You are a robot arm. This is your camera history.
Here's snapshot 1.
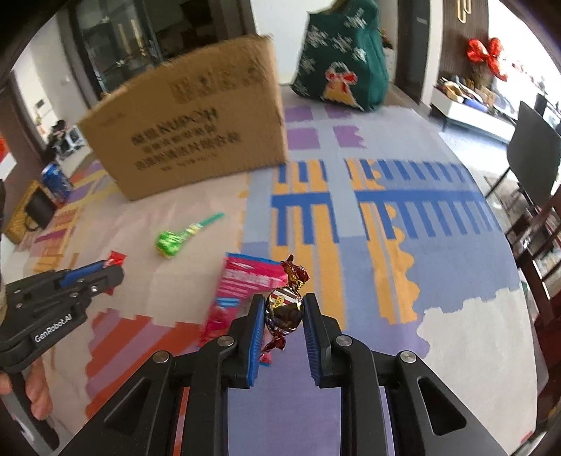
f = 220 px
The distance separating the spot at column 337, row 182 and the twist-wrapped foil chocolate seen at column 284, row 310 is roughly 0.16 m.
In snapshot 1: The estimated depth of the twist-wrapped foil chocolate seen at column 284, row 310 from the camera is 0.10 m.
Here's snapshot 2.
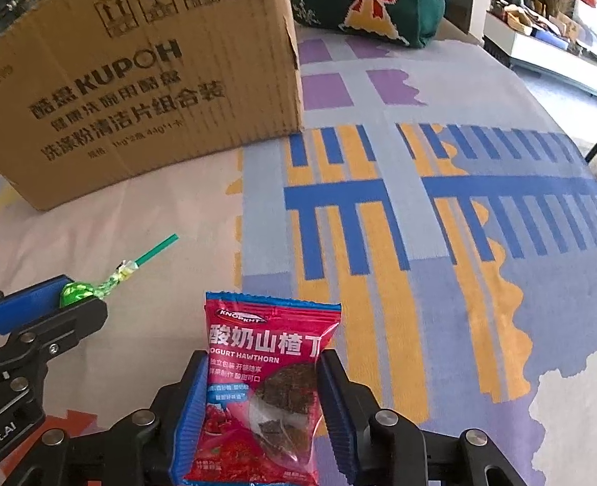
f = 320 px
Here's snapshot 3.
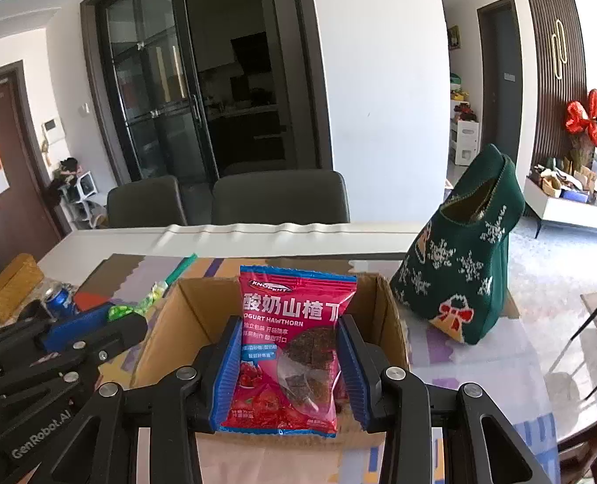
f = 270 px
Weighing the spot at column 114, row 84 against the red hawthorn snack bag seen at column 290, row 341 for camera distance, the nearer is the red hawthorn snack bag seen at column 290, row 341.
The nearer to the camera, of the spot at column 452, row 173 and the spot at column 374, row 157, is the spot at column 374, row 157.
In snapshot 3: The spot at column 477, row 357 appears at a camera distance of 0.30 m.
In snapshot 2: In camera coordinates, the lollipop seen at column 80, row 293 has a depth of 0.13 m.
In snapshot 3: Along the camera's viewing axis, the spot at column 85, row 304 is 0.49 m out.
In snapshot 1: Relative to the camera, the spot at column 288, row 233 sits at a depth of 0.19 m.
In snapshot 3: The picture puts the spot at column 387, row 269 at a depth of 0.50 m.
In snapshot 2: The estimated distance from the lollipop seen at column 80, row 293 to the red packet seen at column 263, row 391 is 0.10 m.
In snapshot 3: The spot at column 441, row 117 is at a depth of 1.06 m.
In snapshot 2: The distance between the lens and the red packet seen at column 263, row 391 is 0.10 m.
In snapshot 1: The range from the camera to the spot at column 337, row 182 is 0.22 m.
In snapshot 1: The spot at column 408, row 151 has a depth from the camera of 0.24 m.
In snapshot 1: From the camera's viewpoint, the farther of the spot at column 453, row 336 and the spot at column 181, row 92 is the spot at column 181, row 92.
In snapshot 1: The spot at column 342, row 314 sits 0.15 m from the camera.
